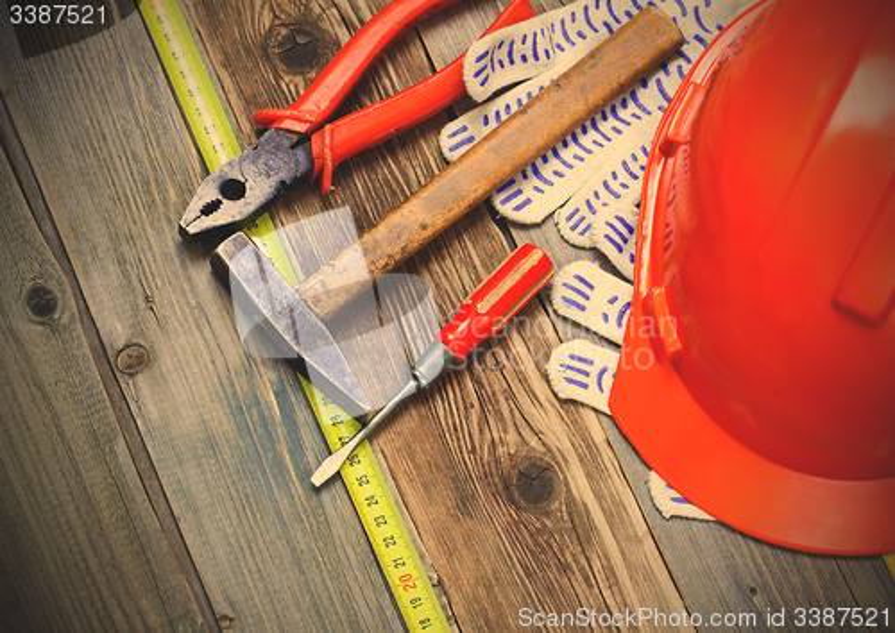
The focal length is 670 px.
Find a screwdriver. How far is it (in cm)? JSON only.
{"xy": [462, 335], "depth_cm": 29.4}
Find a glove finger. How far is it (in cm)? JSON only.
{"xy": [593, 299], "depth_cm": 31.9}
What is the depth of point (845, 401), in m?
0.256
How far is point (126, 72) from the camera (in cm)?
32.4
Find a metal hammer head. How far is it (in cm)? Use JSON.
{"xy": [287, 322], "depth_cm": 28.5}
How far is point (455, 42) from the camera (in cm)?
34.1
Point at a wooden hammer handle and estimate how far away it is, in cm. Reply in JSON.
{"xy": [498, 158], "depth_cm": 30.9}
